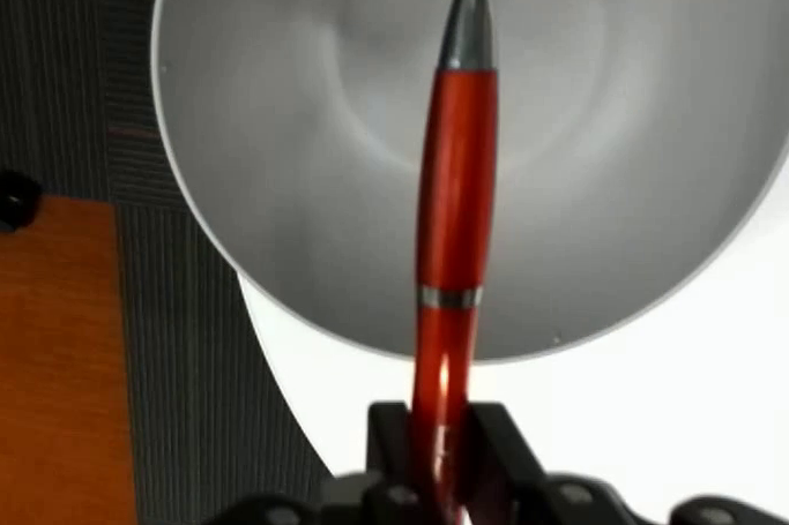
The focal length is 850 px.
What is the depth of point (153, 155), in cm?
110.6
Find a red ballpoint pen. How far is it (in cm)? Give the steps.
Location: (455, 180)
Endpoints: (417, 251), (487, 257)
Apparent span = √((487 - 417)² + (257 - 251)²) = 70 px
True span ≈ 1.3 cm
Distance from the camera = focal length · true span / apparent span = 850 · 1.3 / 70 = 15.8 cm
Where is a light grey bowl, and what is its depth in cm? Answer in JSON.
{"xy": [645, 215], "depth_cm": 27.1}
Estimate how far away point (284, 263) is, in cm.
27.7
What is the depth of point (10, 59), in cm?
107.4
